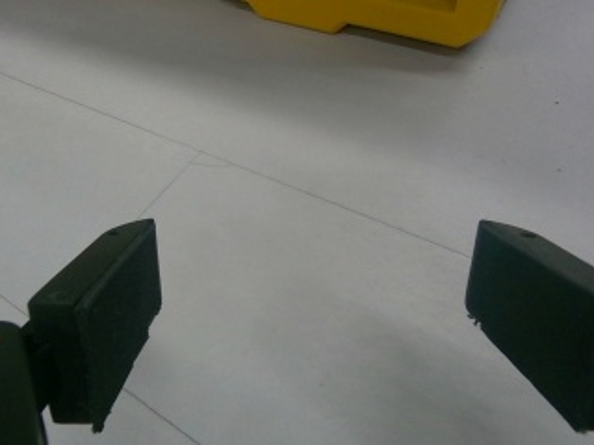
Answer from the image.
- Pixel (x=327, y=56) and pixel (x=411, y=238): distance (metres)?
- It comes to 0.119 metres.
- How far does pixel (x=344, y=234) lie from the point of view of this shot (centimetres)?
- About 14.8 centimetres.
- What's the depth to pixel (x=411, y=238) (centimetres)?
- It's about 14.6 centimetres away.
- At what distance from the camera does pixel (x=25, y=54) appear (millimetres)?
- Around 231 millimetres.
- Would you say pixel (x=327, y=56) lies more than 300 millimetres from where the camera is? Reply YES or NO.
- NO.
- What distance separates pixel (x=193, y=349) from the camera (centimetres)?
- Close to 12.4 centimetres.
